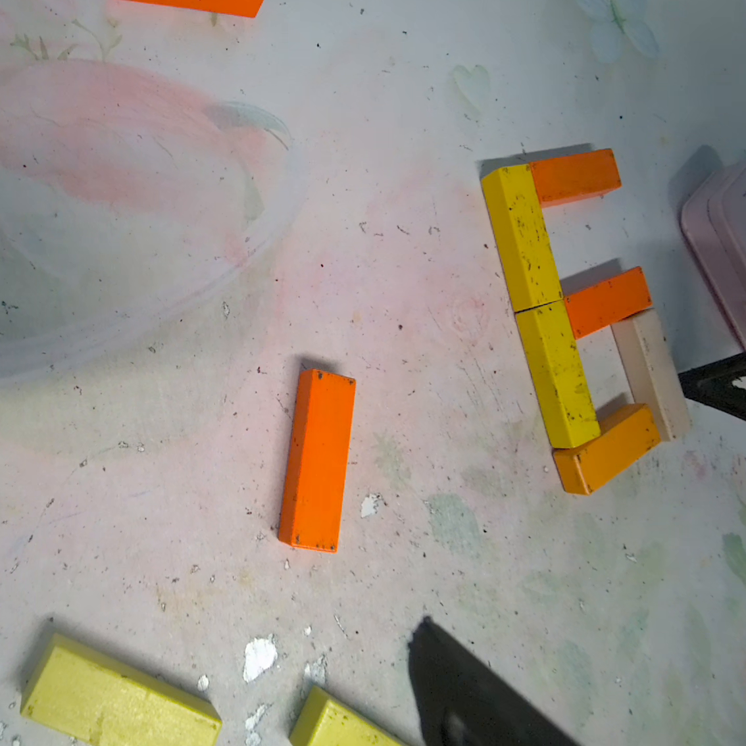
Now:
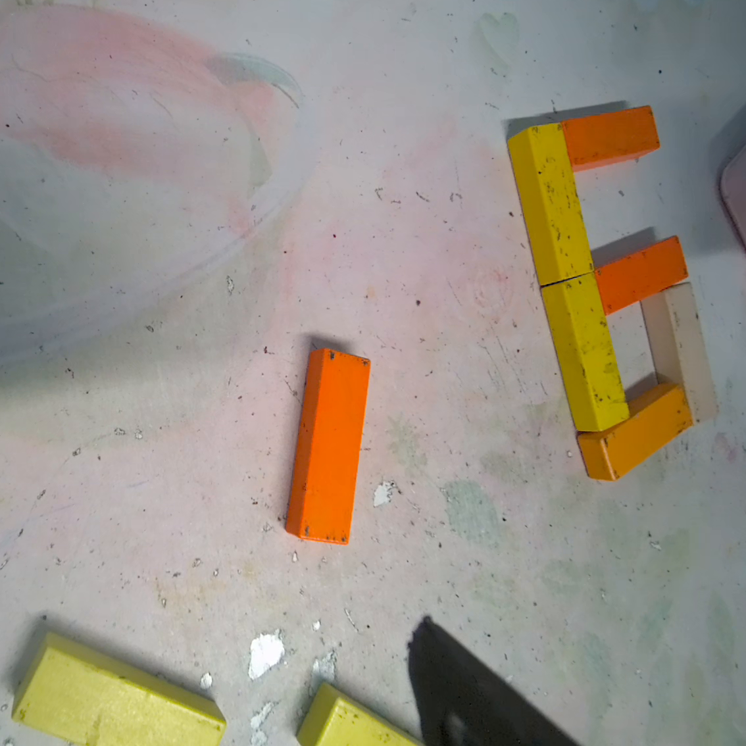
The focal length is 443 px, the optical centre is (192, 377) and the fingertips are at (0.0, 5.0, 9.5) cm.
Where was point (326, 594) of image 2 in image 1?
[316, 600]
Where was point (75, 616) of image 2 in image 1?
[80, 619]
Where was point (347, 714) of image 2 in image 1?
[337, 715]
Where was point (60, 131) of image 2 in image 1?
[71, 171]
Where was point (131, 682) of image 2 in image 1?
[133, 681]
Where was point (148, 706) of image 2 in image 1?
[148, 704]
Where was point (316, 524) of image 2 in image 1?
[306, 533]
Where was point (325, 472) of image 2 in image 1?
[315, 484]
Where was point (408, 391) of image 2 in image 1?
[392, 409]
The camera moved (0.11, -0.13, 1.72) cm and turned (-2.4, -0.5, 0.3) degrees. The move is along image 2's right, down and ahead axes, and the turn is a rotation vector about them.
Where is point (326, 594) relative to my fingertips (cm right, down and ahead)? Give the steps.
In image 1: (316, 600)
Lens distortion: small, but non-square pixels can throw off triangulation
Depth by eye ~ 23.1 cm
Right of the camera ~ 7.0 cm
Down from the camera ~ 10.5 cm
Offset = (right, down, depth) - fingertips = (7.0, 10.5, 23.1) - (0.0, 5.0, 9.5) = (7.0, 5.5, 13.6) cm
Between the fingers? no
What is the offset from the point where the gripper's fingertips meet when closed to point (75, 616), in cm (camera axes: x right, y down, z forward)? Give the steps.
In image 1: (80, 619)
Lens distortion: small, but non-square pixels can throw off triangulation
Depth by eye ~ 19.7 cm
Right of the camera ~ -5.2 cm
Down from the camera ~ 9.9 cm
Offset = (right, down, depth) - fingertips = (-5.2, 9.9, 19.7) - (0.0, 5.0, 9.5) = (-5.2, 4.9, 10.2) cm
Between the fingers? no
